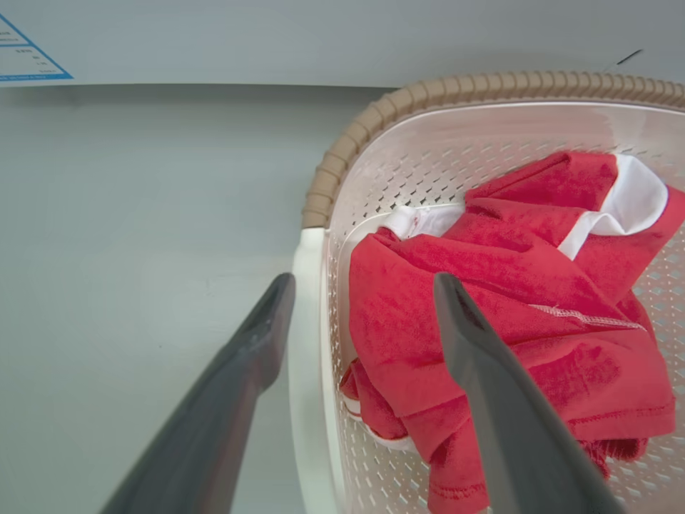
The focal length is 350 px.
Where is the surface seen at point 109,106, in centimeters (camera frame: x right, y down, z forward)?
(-17.1, -11.0, 26.3)

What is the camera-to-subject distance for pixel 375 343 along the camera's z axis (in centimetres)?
19.7

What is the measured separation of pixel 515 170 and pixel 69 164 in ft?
1.02

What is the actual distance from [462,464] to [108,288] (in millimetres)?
255

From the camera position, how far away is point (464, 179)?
0.22 m

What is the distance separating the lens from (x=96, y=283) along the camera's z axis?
24.9 centimetres

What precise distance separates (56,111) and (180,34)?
0.14m

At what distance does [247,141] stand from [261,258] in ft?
0.30

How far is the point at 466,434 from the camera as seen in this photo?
17.1 centimetres

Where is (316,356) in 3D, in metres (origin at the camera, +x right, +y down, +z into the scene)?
(-0.009, 0.033, 0.115)

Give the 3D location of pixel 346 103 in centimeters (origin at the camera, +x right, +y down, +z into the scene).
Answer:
(0.4, -12.6, 29.3)

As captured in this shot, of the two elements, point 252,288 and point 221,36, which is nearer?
point 221,36

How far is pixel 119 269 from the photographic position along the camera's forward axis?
9.94 inches

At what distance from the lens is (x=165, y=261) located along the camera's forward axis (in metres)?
0.26

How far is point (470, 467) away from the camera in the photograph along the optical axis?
0.17 meters

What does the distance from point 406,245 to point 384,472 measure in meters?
0.13

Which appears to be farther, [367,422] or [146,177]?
[146,177]

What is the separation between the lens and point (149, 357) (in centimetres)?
24.7

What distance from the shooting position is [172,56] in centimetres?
20.7

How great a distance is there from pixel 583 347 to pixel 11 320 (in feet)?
1.15
